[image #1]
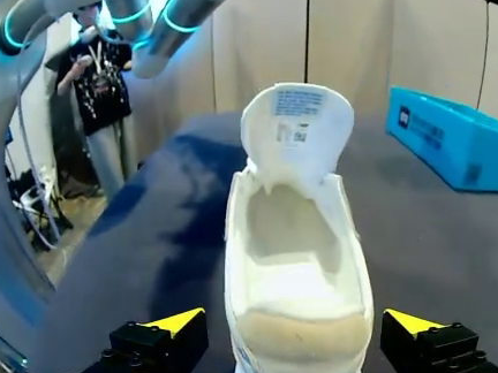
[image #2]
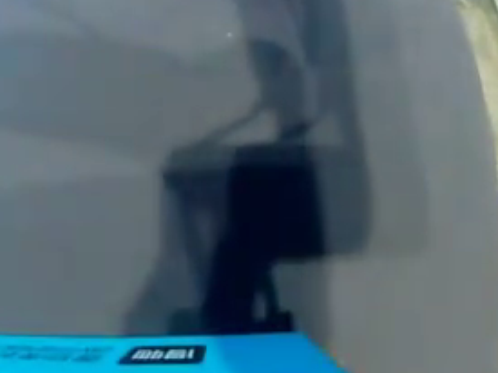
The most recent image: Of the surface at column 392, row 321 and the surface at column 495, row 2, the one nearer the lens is the surface at column 392, row 321.
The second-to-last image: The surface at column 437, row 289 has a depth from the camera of 18 centimeters.
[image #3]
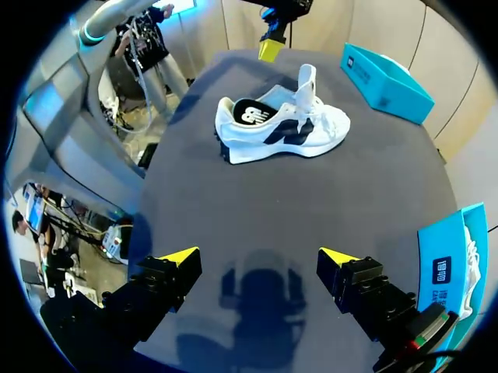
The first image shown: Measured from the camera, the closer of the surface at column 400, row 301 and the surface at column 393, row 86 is the surface at column 400, row 301.
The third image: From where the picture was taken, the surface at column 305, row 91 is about 21 centimeters away.
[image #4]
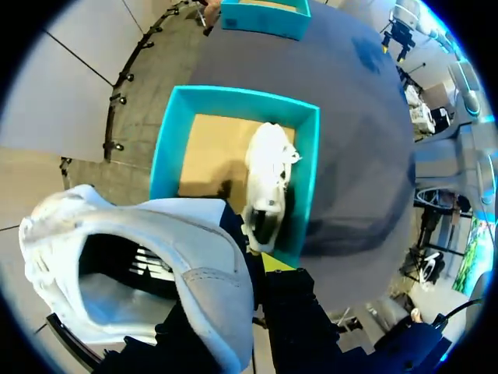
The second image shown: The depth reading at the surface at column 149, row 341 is 28 centimeters.
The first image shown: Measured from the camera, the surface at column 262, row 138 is 18 centimeters away.
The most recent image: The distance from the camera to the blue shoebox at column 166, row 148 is 30 centimeters.
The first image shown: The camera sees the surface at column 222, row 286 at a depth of 22 centimeters.
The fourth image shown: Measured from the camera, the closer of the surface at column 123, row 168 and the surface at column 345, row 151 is the surface at column 345, row 151.
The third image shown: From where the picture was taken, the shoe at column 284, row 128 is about 26 centimeters away.
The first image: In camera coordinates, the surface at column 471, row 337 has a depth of 4 centimeters.
